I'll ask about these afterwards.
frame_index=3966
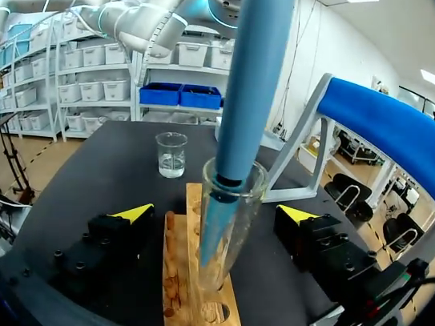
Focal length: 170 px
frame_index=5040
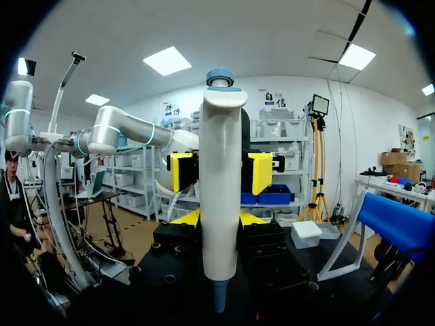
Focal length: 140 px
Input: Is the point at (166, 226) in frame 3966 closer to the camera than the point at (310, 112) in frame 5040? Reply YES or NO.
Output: YES
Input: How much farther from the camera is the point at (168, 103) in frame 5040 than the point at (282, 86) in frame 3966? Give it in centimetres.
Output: 55.4
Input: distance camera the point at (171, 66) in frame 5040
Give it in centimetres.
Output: 186.1
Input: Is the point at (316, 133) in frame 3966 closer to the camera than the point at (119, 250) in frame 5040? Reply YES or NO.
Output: NO
